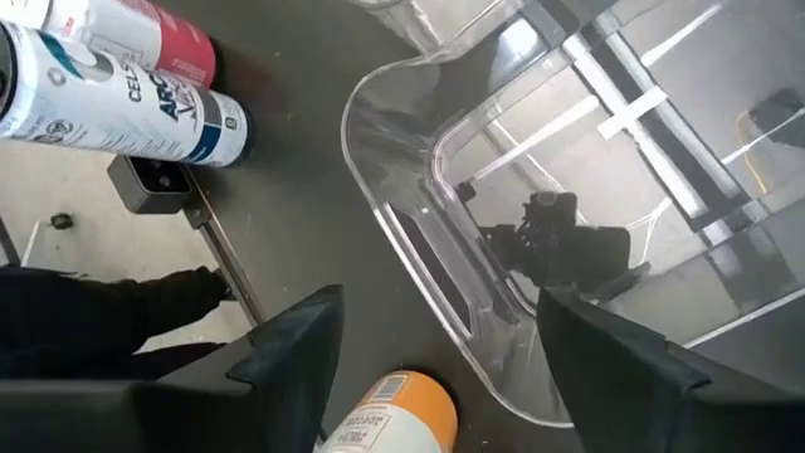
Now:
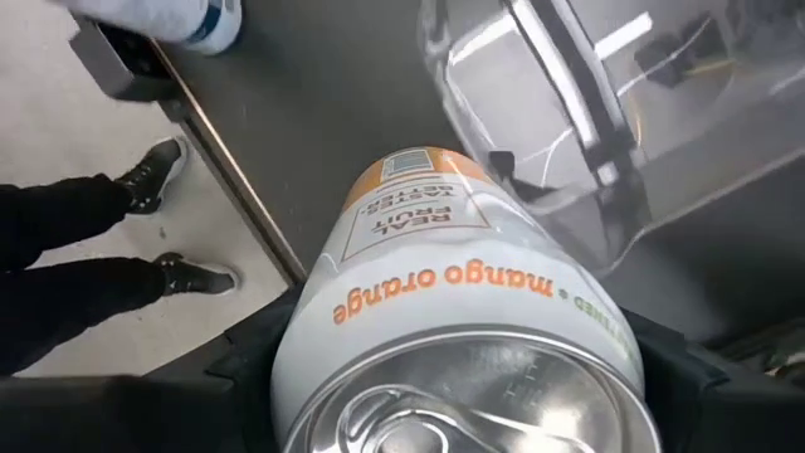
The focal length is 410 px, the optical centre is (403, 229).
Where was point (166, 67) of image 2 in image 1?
[188, 181]
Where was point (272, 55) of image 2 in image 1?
[273, 162]
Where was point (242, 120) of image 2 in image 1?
[248, 224]
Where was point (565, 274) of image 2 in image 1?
moved
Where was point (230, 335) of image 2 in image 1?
on the gripper
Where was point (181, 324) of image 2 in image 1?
hidden
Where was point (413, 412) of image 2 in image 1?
out of view
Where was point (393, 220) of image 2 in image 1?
moved
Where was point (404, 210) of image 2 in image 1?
moved
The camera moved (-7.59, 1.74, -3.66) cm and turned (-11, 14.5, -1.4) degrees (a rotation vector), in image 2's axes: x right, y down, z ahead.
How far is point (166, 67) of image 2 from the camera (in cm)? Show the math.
Match in image 1: (188, 181)
Lens distortion: small
Corrected for the turn = (188, 181) rotated by (11, -14.5, 1.4) degrees = (18, 71)
Parallax in x = 18 - 166 = -148 px
Pixels from centre = 18 - 403 = -385 px
Depth = (focal length * move right - pixels from centre * move ahead) / parallax = (410 * (-7.59) - (-385) * (-3.66)) / (-148) = (-3111.9 - 1409.1) / (-148) = -4521 / (-148) = 30.5 cm
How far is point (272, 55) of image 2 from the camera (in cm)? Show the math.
Match in image 1: (273, 162)
Lens distortion: small
Corrected for the turn = (273, 162) rotated by (11, -14.5, 1.4) degrees = (137, 57)
Parallax in x = 137 - 272 = -135 px
Pixels from centre = 137 - 403 = -266 px
Depth = (focal length * move right - pixels from centre * move ahead) / parallax = (410 * (-7.59) - (-266) * (-3.66)) / (-135) = (-3111.9 - 973.56) / (-135) = -4085.46 / (-135) = 30.3 cm
